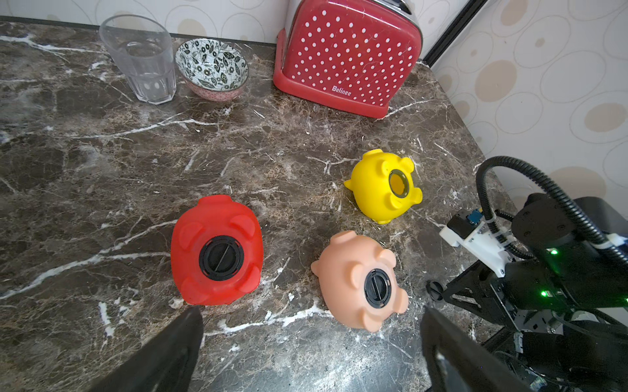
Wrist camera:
the yellow piggy bank distance (gripper tips) = 282 millimetres
